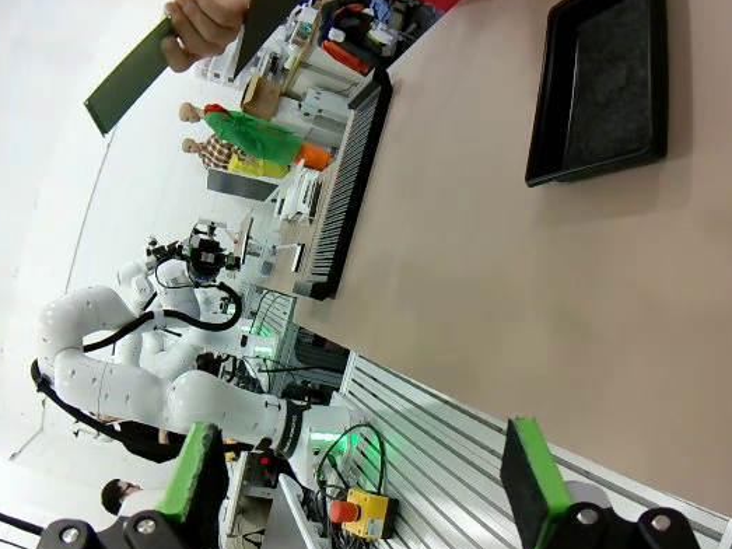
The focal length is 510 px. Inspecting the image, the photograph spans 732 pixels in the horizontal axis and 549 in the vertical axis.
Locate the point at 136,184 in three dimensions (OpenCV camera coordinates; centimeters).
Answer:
(-240.6, -96.5, 488.1)

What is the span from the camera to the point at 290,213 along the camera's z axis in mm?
2586

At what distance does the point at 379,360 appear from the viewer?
2.171 ft

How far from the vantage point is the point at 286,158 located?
169.04 inches

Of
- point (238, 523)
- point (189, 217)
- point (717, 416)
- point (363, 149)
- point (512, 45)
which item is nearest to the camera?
point (717, 416)

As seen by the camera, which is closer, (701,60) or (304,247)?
(701,60)

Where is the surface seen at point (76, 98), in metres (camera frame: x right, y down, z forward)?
(-3.058, -1.896, 4.528)

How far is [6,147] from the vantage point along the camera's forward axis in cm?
430.5

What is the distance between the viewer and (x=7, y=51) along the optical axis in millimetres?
4155

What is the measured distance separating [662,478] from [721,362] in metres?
0.071

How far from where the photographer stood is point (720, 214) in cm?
24.2

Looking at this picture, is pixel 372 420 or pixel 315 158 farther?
pixel 315 158

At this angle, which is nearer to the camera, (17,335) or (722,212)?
(722,212)

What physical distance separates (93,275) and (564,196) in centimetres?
538.5

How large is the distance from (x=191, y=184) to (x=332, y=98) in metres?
1.734

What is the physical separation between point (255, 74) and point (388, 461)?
16.194 ft

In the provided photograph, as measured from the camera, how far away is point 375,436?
0.935m

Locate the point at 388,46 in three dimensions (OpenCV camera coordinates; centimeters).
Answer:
(20.8, -201.4, 416.4)

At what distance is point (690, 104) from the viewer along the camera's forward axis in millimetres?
278

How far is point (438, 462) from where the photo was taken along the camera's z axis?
2.349 ft

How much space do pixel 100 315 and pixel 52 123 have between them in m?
4.658

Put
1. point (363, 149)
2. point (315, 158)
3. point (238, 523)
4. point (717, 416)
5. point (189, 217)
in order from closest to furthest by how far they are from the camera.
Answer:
point (717, 416) < point (363, 149) < point (238, 523) < point (315, 158) < point (189, 217)

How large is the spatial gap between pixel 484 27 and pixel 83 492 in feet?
16.252
